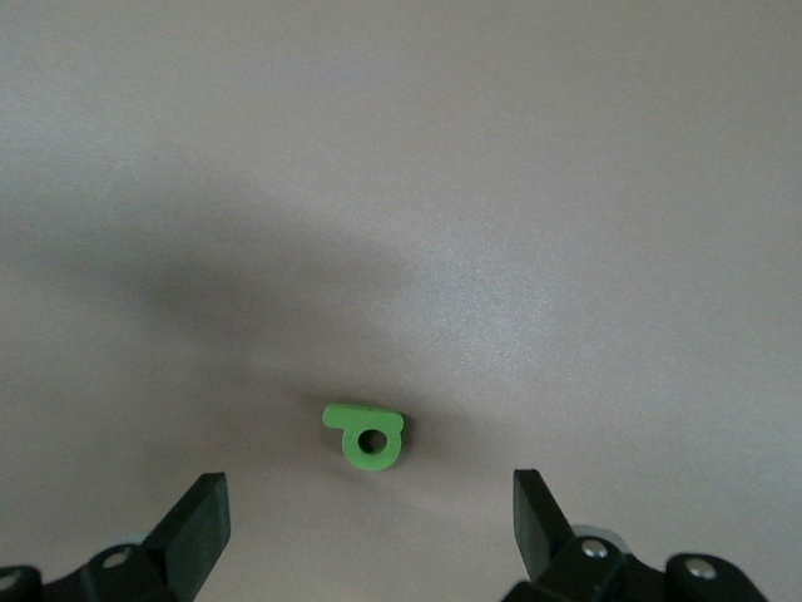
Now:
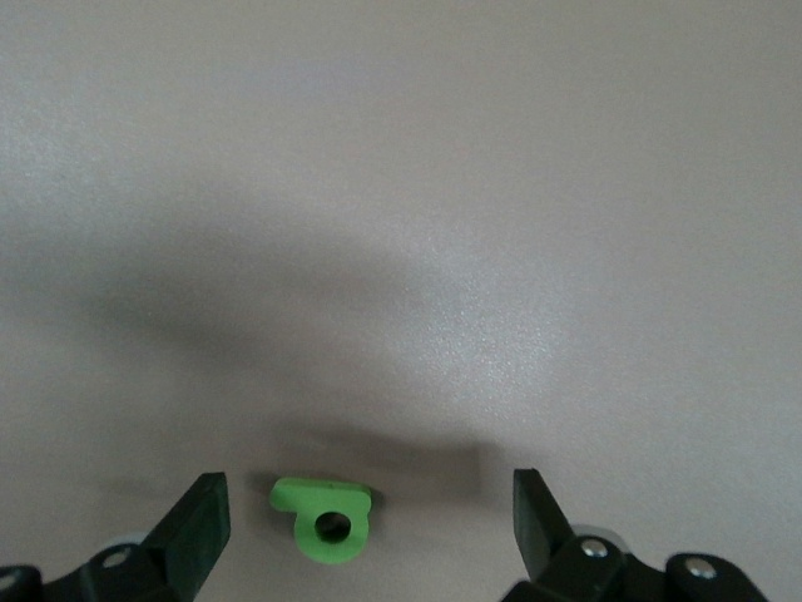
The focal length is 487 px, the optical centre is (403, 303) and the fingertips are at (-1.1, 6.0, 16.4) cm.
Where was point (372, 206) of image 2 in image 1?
[375, 200]
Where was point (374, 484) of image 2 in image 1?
[404, 410]
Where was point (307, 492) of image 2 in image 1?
[352, 413]
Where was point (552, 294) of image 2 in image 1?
[543, 282]
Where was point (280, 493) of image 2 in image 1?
[330, 414]
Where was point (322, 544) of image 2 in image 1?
[364, 455]
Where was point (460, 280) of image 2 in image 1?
[459, 269]
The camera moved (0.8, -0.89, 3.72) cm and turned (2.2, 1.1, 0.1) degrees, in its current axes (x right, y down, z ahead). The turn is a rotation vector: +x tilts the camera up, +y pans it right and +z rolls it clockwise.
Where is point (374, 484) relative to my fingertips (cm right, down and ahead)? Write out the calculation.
Same point in image 1: (404, 410)
Lens distortion: small
Without the rotation = (404, 410) rotated by (-2.2, -1.1, -0.1) degrees = (395, 430)
Shift in y = 430 − 484 = -54 px
Pixels from centre = 430 − 303 = 127 px
Depth = (focal length × move down − pixels from centre × move ahead) / shift = (487 × (-0.89) − 127 × 3.72) / (-54) = (-433.43 − 472.44) / (-54) = -905.87 / (-54) = 16.8 cm
Right of the camera = (x − centre x) × depth / focal length = (374 − 403) × 16.8 / 487 = -1.0 cm
Down from the camera = (y − centre y) × depth / focal length = (484 − 303) × 16.8 / 487 = 6.2 cm
From the fingertips = (right, down, depth) − fingertips = (-1.0, 6.2, 16.8) − (-1.1, 6.0, 16.4) = (0.1, 0.2, 0.4) cm
Between the fingers? yes
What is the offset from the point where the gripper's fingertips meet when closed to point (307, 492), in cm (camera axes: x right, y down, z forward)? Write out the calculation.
Same point in image 1: (352, 413)
Lens distortion: small
Without the rotation = (352, 413) rotated by (-2.2, -1.1, -0.1) degrees = (342, 433)
Shift in y = 433 − 492 = -59 px
Pixels from centre = 433 − 303 = 130 px
Depth = (focal length × move down − pixels from centre × move ahead) / shift = (487 × (-0.89) − 130 × 3.72) / (-59) = (-433.43 − 483.6) / (-59) = -917.03 / (-59) = 15.5 cm
Right of the camera = (x − centre x) × depth / focal length = (307 − 403) × 15.5 / 487 = -3.1 cm
Down from the camera = (y − centre y) × depth / focal length = (492 − 303) × 15.5 / 487 = 6.0 cm
From the fingertips = (right, down, depth) − fingertips = (-3.1, 6.0, 15.5) − (-1.1, 6.0, 16.4) = (-2.0, 0.0, -0.9) cm
Between the fingers? maybe
